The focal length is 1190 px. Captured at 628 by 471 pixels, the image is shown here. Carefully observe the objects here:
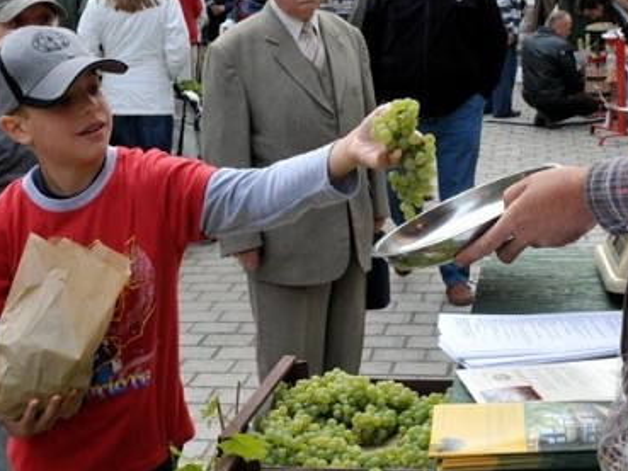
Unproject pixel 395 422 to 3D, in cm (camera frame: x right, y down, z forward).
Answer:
(17, 39, 250)

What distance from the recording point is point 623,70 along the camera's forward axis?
12.6m

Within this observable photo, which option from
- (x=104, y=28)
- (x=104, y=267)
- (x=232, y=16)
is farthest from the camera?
(x=232, y=16)

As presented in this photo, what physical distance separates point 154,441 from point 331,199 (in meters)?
0.73

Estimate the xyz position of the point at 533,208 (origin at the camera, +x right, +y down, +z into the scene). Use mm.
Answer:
(391, -49, 2099)

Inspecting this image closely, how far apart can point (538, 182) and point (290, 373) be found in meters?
0.88

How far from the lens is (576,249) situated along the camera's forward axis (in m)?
3.54

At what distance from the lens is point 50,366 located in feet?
8.08

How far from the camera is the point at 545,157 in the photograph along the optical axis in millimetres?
11713

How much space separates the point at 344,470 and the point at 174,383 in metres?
0.83

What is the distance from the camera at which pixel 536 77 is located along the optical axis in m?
13.3

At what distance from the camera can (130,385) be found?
2.77 meters

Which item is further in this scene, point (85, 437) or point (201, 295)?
point (201, 295)

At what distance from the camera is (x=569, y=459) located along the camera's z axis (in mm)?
1832

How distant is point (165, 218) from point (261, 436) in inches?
26.8

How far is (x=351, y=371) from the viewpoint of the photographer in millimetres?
4571

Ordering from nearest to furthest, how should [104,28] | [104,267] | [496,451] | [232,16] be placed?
[496,451] → [104,267] → [104,28] → [232,16]

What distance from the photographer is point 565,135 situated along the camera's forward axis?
13108 mm

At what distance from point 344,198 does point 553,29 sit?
40.4 ft

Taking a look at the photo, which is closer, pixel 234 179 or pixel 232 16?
pixel 234 179

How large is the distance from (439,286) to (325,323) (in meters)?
3.13

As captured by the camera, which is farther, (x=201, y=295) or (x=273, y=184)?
(x=201, y=295)

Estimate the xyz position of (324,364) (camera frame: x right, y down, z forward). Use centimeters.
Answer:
(4, 50, 455)
